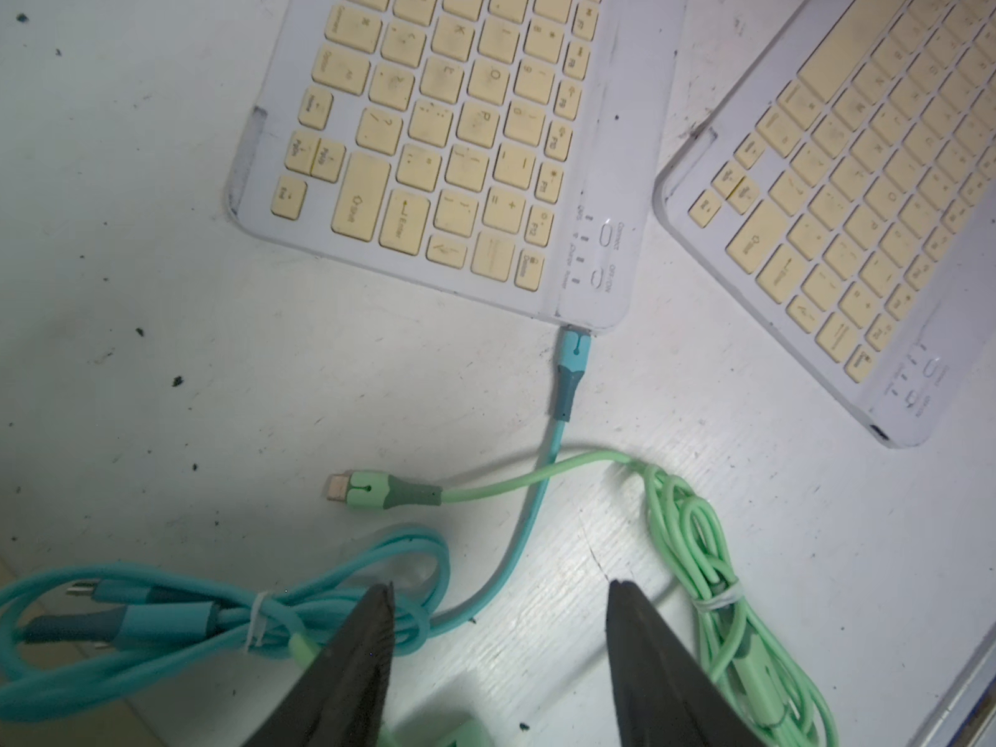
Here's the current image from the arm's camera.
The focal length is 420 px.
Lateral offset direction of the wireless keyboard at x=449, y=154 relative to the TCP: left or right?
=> left
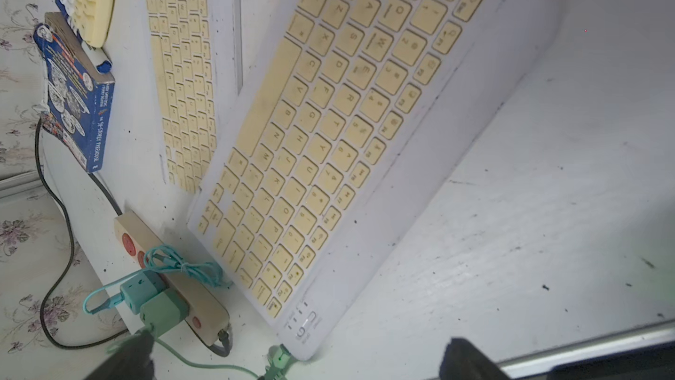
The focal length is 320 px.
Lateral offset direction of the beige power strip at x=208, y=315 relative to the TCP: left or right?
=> left
